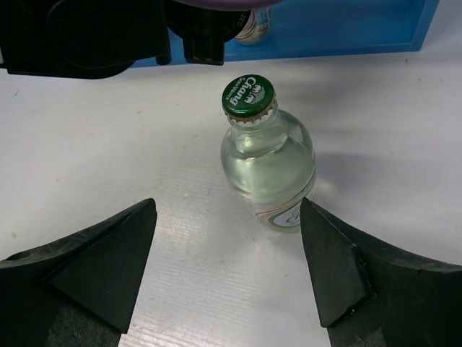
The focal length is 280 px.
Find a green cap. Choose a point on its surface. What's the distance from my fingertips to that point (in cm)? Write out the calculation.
Where the fingertips would meet: at (226, 207), depth ≈ 14.9 cm
Green cap: at (247, 99), depth ≈ 14.2 cm
Forward = object depth - fingertip depth = 14.2 - 14.9 = -0.7 cm
Right of the fingertips ≈ 1.1 cm
Down from the fingertips ≈ -5.5 cm
Total distance = √(forward² + right² + down²) = √((-0.7)² + 1.1² + (-5.5)²) = 5.7 cm
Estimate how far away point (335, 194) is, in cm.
28.0
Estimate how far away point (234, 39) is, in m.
0.400
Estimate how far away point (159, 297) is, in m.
0.279
